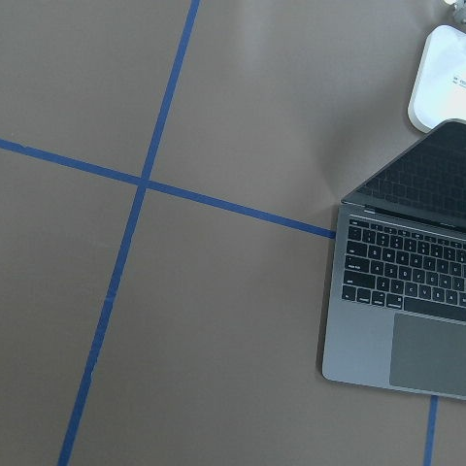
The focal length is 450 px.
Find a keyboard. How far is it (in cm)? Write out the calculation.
Pixel: (410, 271)
Edge pixels: (434, 315), (448, 239)
Apparent size = √((448 - 434)² + (315 - 239)²) = 77 px
Real size ≈ 10.2 cm
Depth = focal length × real size / apparent size = 450 × 10.2 / 77 = 59.6 cm
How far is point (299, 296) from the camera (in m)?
0.537
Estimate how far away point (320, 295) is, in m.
0.543
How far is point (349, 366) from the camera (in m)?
0.529
